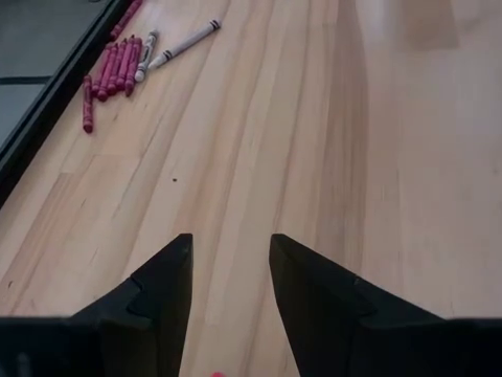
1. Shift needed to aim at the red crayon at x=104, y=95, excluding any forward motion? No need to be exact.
11 centimeters to the left and 3 centimeters up in the gripper's own frame.
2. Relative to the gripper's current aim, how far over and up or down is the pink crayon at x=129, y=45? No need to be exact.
Shift 9 centimeters to the left and 8 centimeters up.
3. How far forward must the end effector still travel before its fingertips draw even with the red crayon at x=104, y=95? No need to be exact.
24 centimeters ahead.
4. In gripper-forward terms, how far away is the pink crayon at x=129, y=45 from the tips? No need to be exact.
Still 30 centimeters.
